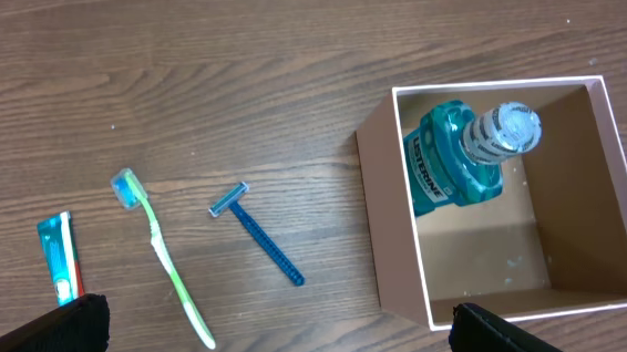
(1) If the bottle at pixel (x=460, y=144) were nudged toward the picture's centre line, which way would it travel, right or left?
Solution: left
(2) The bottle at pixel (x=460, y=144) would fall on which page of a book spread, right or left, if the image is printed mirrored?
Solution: left
